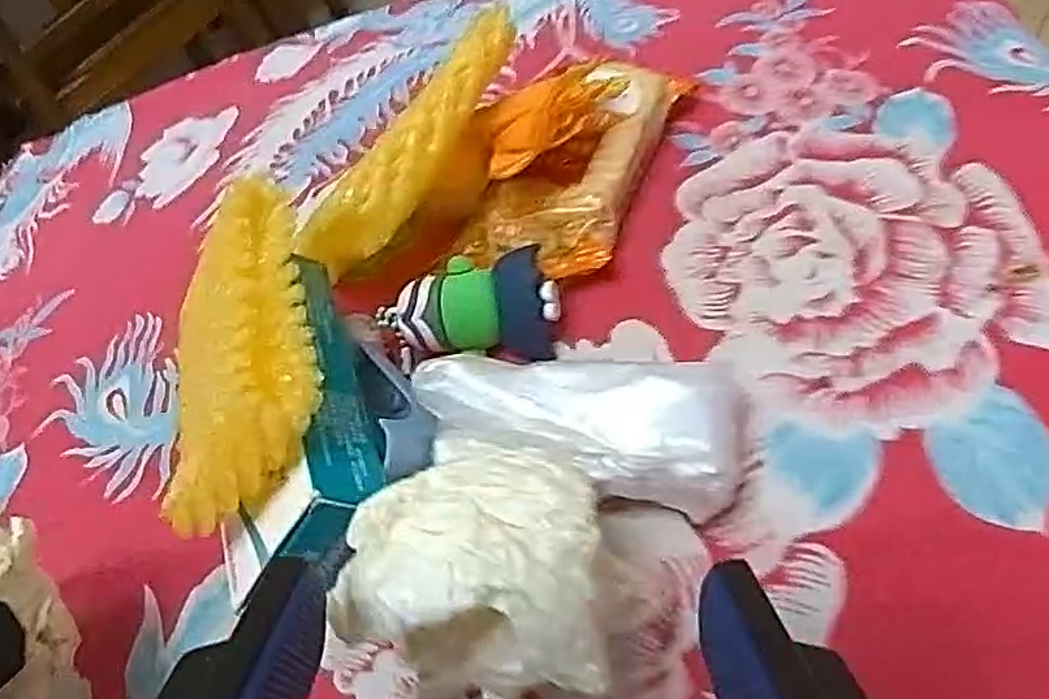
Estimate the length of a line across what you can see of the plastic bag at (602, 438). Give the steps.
Actual size ~ 6.8 cm
Endpoints: (443, 433), (745, 444)
Size in the image = sqrt((745 - 443)**2 + (444 - 433)**2) = 302 px
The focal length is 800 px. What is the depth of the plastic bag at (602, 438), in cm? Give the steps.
Distance from the camera = focal length * actual size / size in the image = 800 * 6.8 / 302 = 18.0 cm
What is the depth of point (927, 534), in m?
0.157
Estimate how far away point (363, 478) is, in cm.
16.8
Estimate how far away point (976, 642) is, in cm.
14.0
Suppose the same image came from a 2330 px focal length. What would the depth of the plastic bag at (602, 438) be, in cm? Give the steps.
Distance from the camera = focal length * actual size / size in the image = 2330 * 6.8 / 302 = 52.5 cm
